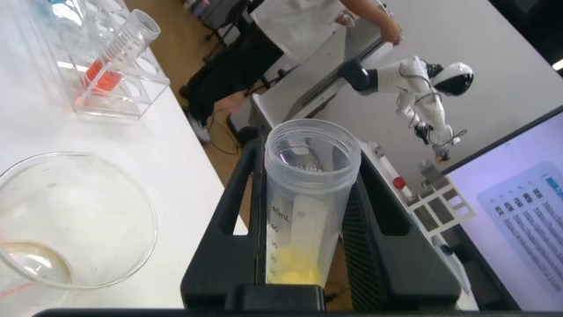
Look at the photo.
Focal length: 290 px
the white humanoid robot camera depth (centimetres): 161
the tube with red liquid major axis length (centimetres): 9
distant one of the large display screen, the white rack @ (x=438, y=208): large display screen
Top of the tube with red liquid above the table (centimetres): 12
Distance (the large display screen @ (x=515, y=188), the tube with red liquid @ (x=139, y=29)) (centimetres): 284
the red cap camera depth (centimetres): 184
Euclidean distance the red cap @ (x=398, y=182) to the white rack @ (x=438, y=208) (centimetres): 28
